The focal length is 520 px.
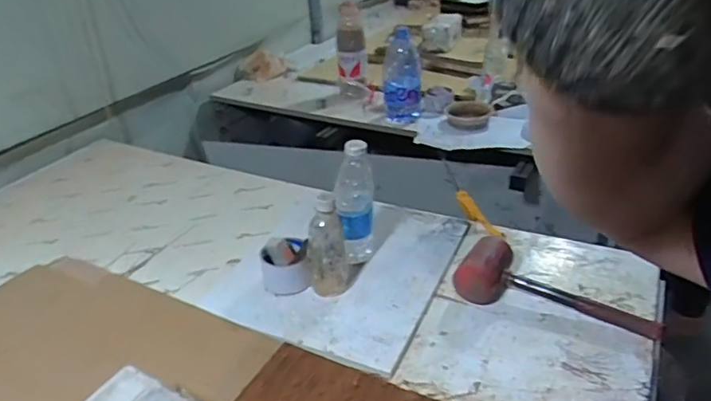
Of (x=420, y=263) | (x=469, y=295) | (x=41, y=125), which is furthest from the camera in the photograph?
(x=41, y=125)

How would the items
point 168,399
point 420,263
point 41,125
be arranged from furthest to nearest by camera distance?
point 41,125
point 420,263
point 168,399

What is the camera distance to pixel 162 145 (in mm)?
1541

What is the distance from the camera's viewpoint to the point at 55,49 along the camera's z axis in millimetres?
1194

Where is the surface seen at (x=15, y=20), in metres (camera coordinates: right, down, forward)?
(-0.735, -0.390, 1.129)

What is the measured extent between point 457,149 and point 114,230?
0.789m

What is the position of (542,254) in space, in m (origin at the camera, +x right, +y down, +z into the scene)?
(0.309, 0.090, 0.864)

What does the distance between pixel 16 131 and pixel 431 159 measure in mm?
995

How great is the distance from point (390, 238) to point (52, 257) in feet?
2.030

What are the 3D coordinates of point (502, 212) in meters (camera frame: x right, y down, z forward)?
(0.423, 0.034, 1.503)

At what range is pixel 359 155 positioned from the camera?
78.5 centimetres

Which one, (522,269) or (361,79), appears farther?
(361,79)

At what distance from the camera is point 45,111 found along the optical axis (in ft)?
4.001

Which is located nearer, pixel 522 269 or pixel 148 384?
pixel 148 384

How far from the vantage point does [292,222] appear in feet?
3.346

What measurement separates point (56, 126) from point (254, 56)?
0.690 metres

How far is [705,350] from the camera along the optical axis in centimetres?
129.1

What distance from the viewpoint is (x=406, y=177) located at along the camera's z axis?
1.484 metres

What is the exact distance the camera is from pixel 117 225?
40.66 inches

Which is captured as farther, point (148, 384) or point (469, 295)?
point (469, 295)

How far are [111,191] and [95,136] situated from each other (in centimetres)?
34.0

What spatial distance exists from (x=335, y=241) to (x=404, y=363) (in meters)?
0.197

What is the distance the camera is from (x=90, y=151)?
1.260 meters
